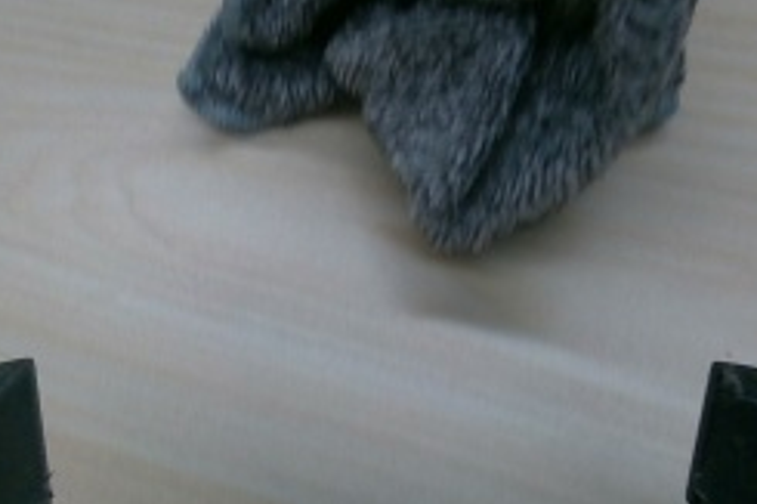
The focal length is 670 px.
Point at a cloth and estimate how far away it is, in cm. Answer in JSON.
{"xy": [508, 66], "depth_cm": 13.6}
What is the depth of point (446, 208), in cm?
14.0
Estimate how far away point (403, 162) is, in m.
0.145
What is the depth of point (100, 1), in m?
0.208
